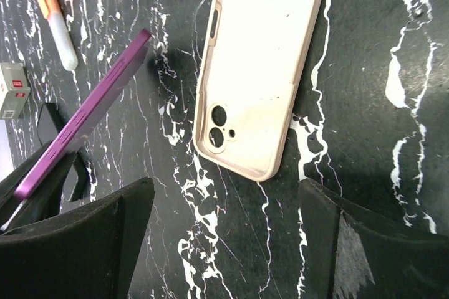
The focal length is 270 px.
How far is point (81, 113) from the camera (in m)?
0.179
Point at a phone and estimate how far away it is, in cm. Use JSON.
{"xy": [85, 119], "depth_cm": 18.1}
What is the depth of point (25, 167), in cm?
17.4
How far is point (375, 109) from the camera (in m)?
0.146
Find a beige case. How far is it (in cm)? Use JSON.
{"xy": [259, 29], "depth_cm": 17.6}
